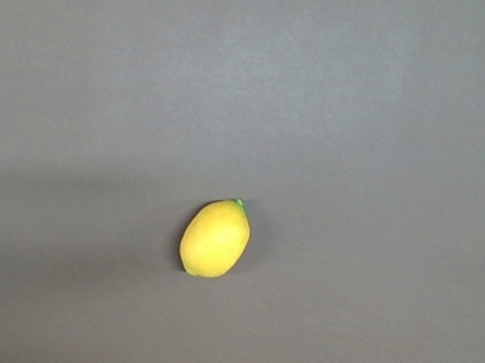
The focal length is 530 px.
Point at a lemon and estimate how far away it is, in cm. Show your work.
Pixel: (218, 232)
Edges: (214, 202), (214, 276)
Apparent size = 276 - 202 = 74 px
Actual size ≈ 7.7 cm
Depth = focal length * actual size / apparent size = 530 * 7.7 / 74 = 55.1 cm
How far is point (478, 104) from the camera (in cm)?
56.7
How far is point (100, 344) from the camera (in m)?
0.611
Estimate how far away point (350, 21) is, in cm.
55.1
